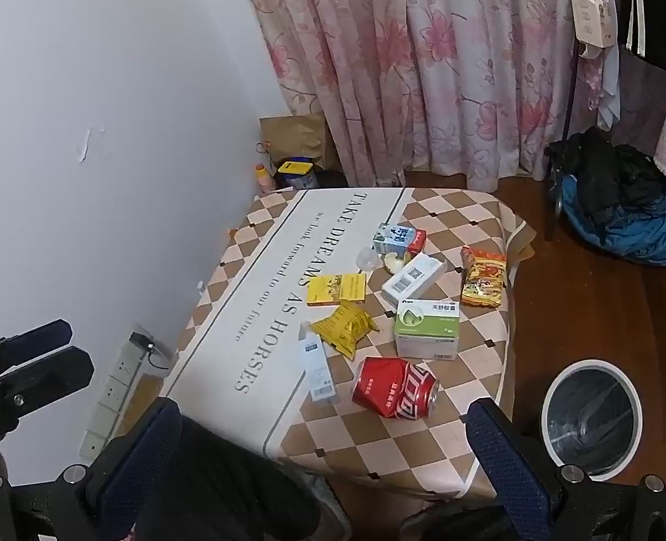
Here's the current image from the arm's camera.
How far from the camera would you say pixel (95, 195) is? (in meters) Digits only.
0.726
How far is pixel (291, 334) from me, looking through this camera? (in meters) Digits only.
0.561
How far back from the lens is pixel (548, 187)? (in meters) Digits only.
1.201
Compute the depth of pixel (589, 143) in camera coordinates. (in meters) Digits only.
0.904
depth of pixel (472, 289)
(in meters) Digits only.
0.505
Where along the depth axis is pixel (318, 158), counting from the camera? (in meters) Digits only.
1.393
How far off is pixel (232, 35) from whoever took this picture? (in meters) Digits only.
1.075
